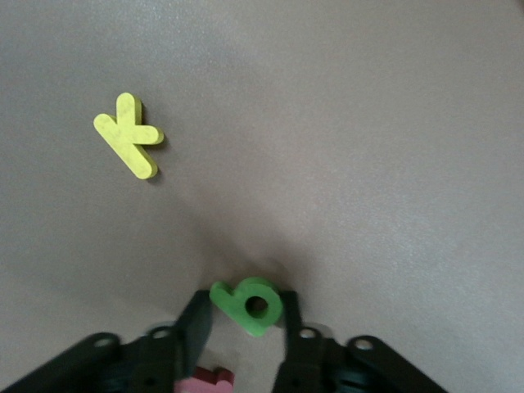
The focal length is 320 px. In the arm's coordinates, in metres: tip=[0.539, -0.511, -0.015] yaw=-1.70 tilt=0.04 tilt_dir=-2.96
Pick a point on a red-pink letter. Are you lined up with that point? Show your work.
Red-pink letter: pixel (208, 381)
Going straight down, the gripper lands at: (244, 320)
Offset right in the picture ≈ -0.018 m
Offset up in the picture ≈ -0.025 m
Picture right, in the arm's axes = (cos(yaw), sin(yaw)) = (cos(-1.70), sin(-1.70)) = (-0.129, -0.992)
Picture up, in the arm's axes = (-sin(yaw), cos(yaw)) = (0.992, -0.129)
Move = offset right × picture right + offset up × picture up = -0.018 × (-0.129, -0.992) + (-0.025) × (0.992, -0.129) = (-0.022, 0.021) m
New position = tip + move = (0.539, -0.511) + (-0.022, 0.021) = (0.517, -0.490) m
Length of the move = √((-0.022)² + 0.021²) = 0.030 m
Lined up (within 0.02 m)? 0.030 ≥ 0.02, so no
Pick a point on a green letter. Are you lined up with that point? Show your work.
Green letter: pixel (250, 305)
Going straight down, the gripper lands at: (244, 320)
Offset right in the picture ≈ 0.003 m
Offset up in the picture ≈ 0.014 m
Picture right, in the arm's axes = (cos(yaw), sin(yaw)) = (cos(-1.70), sin(-1.70)) = (-0.129, -0.992)
Picture up, in the arm's axes = (-sin(yaw), cos(yaw)) = (0.992, -0.129)
Move = offset right × picture right + offset up × picture up = 0.003 × (-0.129, -0.992) + 0.014 × (0.992, -0.129) = (0.014, -0.005) m
New position = tip + move = (0.539, -0.511) + (0.014, -0.005) = (0.553, -0.516) m
Length of the move = √(0.014² + (-0.005)²) = 0.015 m
Lined up (within 0.02 m)? 0.015 < 0.02, so yes
